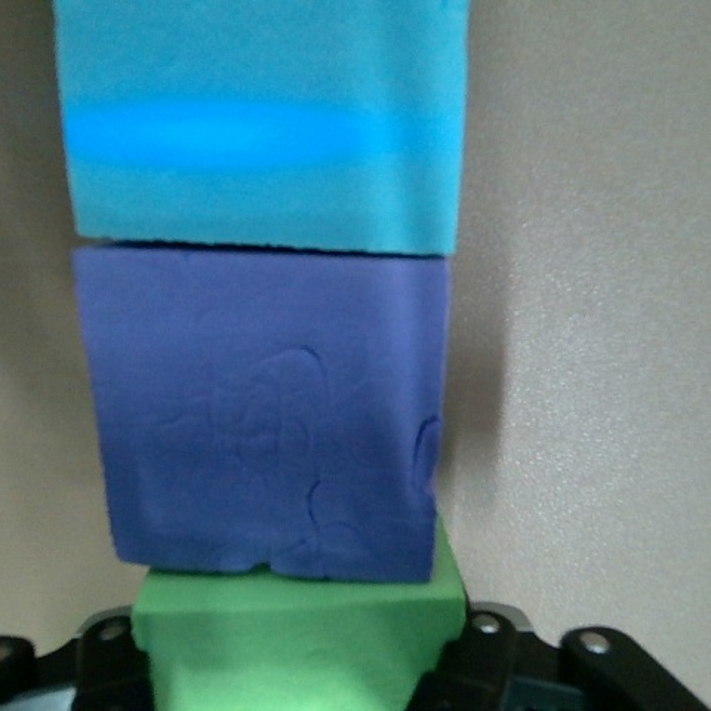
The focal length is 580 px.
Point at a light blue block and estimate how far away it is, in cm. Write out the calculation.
Pixel: (259, 120)
Opposite edges: (62, 128), (462, 128)
Size in pixels = 462 - 62 = 400 px
Real size ~ 5.8 cm
Depth = focal length * real size / size in pixels = 580 * 5.8 / 400 = 8.4 cm
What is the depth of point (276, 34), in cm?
7.8
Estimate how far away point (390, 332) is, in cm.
8.8
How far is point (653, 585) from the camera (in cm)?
16.4
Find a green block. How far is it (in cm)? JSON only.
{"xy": [291, 636], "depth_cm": 9.8}
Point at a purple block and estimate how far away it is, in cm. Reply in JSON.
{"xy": [268, 430], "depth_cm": 9.4}
